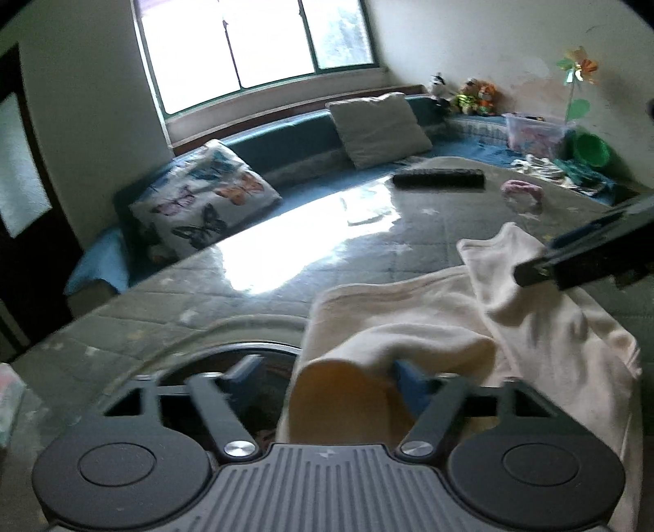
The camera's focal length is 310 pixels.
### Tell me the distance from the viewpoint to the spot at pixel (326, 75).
The camera is 221.1 centimetres from the spot at pixel (326, 75).

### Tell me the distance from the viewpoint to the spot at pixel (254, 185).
The camera is 141.3 centimetres from the spot at pixel (254, 185).

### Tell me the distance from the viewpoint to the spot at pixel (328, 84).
The camera is 224.6 centimetres from the spot at pixel (328, 84).

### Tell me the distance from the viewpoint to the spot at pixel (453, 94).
The camera is 190.0 centimetres from the spot at pixel (453, 94).

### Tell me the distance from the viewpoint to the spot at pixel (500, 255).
The camera is 26.5 centimetres from the spot at pixel (500, 255).

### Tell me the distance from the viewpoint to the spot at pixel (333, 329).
The camera is 23.4 centimetres from the spot at pixel (333, 329).

